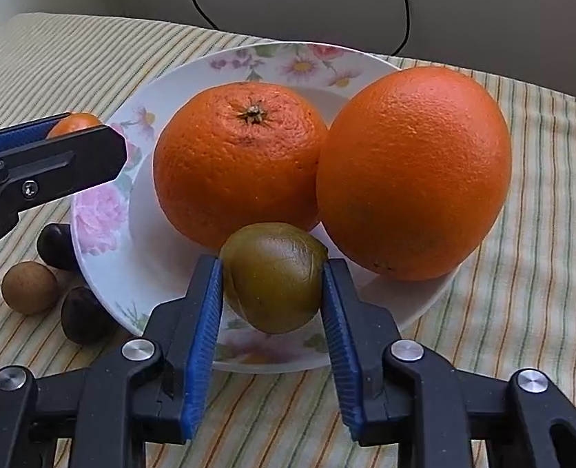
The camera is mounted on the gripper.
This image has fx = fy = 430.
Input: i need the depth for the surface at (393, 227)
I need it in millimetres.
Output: 114
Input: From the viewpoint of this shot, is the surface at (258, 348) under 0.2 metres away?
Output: yes
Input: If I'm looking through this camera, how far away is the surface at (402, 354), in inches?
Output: 3.0
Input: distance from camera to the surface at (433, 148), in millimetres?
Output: 107
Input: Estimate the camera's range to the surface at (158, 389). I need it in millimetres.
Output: 68
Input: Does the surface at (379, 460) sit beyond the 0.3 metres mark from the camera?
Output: no
